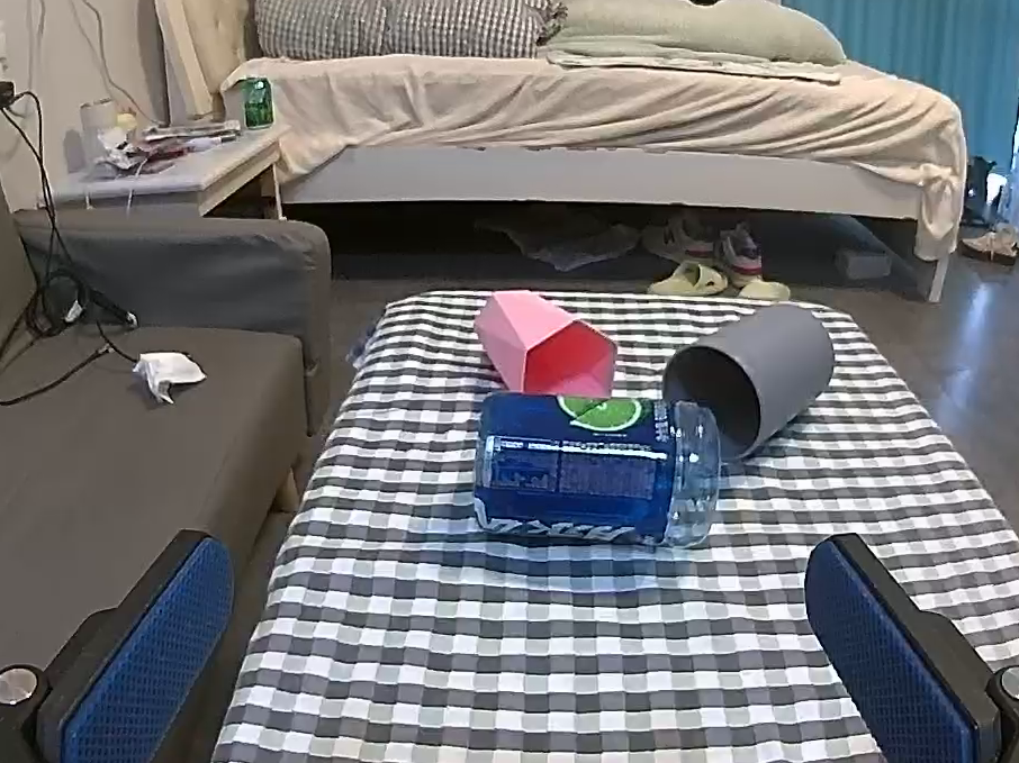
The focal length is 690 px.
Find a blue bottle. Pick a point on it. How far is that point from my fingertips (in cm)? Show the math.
Where the fingertips would meet: pixel (517, 521), depth ≈ 13.1 cm
Blue bottle: pixel (611, 471), depth ≈ 29.8 cm
Ahead = object depth - fingertip depth = 29.8 - 13.1 = 16.7 cm
Right of the fingertips ≈ 4.1 cm
Down from the fingertips ≈ 2.2 cm
Total distance = √(ahead² + right² + down²) = √(16.7² + 4.1² + 2.2²) = 17.3 cm
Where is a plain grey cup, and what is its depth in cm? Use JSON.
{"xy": [760, 369], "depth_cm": 36.2}
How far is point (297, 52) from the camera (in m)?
1.696
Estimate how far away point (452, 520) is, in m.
0.344
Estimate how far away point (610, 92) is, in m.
1.586
